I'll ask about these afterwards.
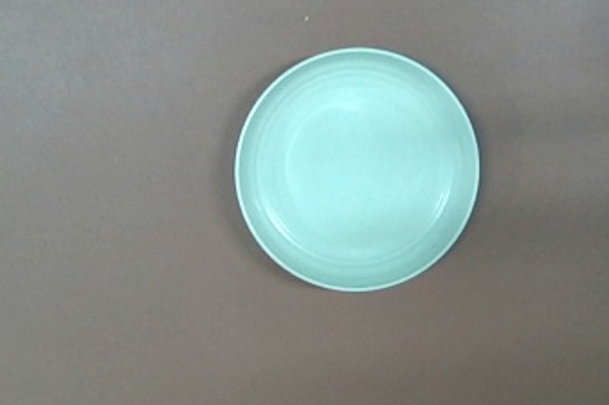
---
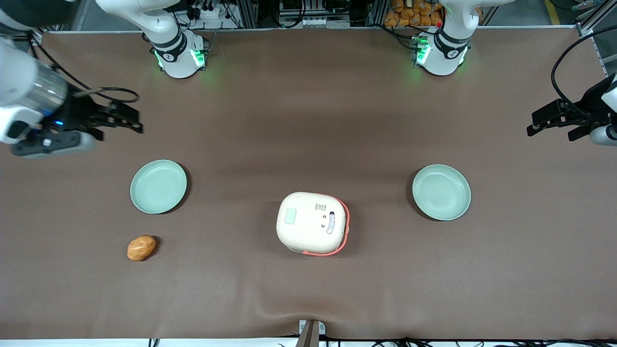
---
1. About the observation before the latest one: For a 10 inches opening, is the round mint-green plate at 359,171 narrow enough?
Yes.
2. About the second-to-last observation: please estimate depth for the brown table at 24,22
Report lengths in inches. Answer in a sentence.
I'd estimate 20.6 inches.
